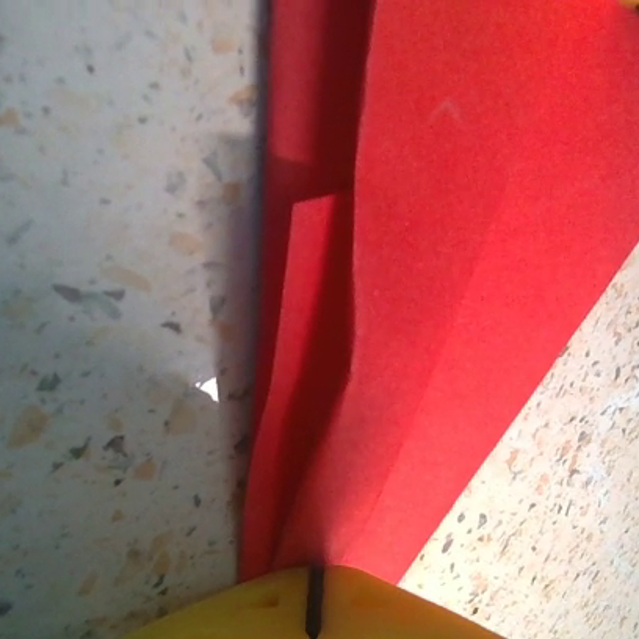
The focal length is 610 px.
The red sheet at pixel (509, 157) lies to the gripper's right.
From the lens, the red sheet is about 8.3 centimetres away.
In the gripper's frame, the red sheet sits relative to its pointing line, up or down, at 6.2 centimetres up.
